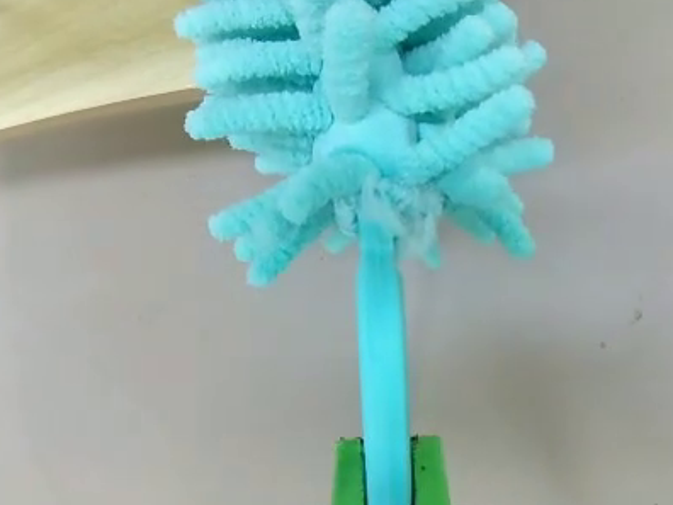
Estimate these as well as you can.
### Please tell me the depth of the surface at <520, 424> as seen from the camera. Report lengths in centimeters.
Approximately 32.5 cm

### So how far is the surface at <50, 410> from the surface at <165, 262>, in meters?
Approximately 0.144 m

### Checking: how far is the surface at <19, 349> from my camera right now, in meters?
Approximately 0.399 m

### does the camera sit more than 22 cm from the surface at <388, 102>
No

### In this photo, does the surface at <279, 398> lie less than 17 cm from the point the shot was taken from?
No

